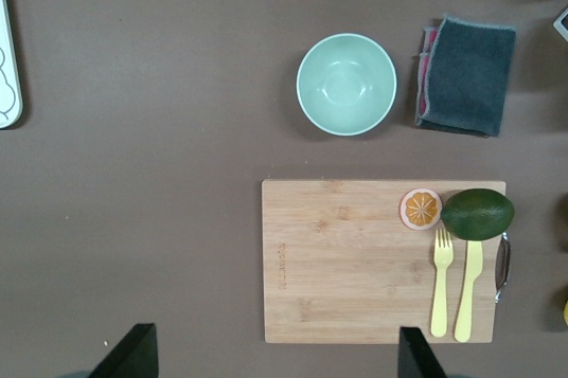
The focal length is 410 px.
The cutting board @ (x=350, y=274), left of the hand or right of it?
Answer:
right
how much left or right till im lined up with the yellow fork @ (x=444, y=256)
Give it in inches. Round it.
Answer:
right: 8 inches
how far do the fingers have to go forward to get to the cutting board @ (x=350, y=274)
Give it in inches. Round it.
Answer:
16 inches
